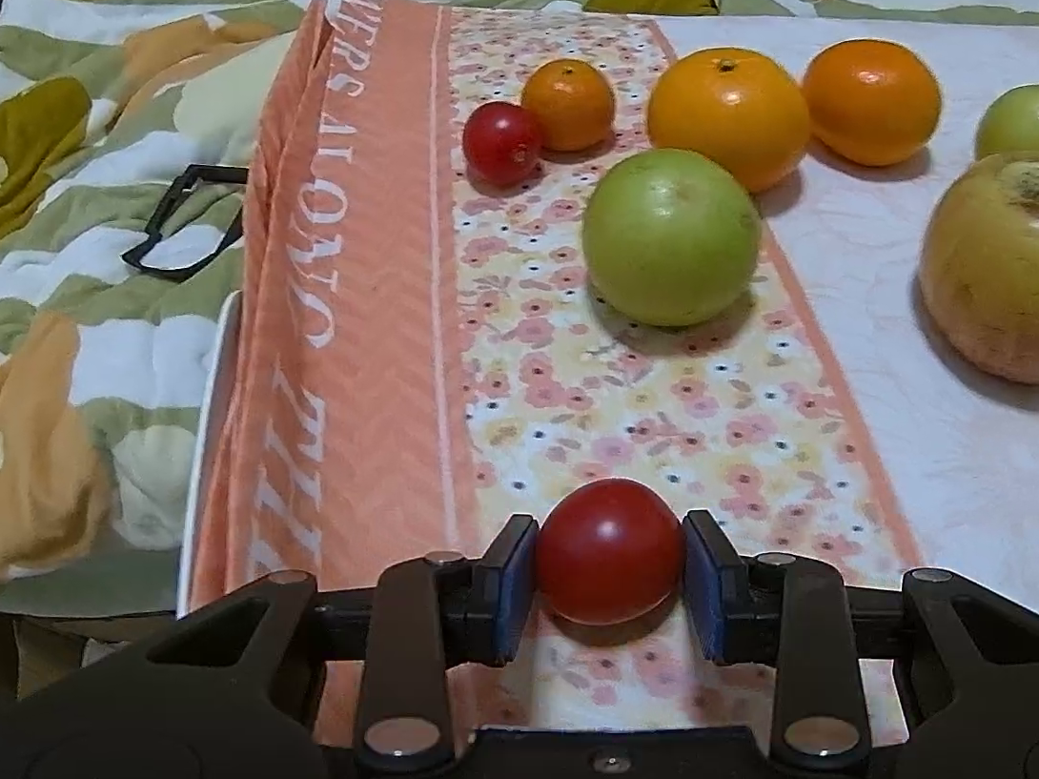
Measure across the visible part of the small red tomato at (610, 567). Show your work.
Actual size ≈ 3.0 cm
Edge pixels: (602, 479), (615, 622)
Apparent size = sqrt((615 - 602)^2 + (622 - 479)^2) = 144 px
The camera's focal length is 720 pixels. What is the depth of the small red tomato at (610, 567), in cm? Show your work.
Depth = focal length * actual size / apparent size = 720 * 3.0 / 144 = 15.0 cm
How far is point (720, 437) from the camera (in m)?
0.192
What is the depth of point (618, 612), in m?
0.139
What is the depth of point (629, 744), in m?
0.062
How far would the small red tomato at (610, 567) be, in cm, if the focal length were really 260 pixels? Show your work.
Depth = focal length * actual size / apparent size = 260 * 3.0 / 144 = 5.4 cm
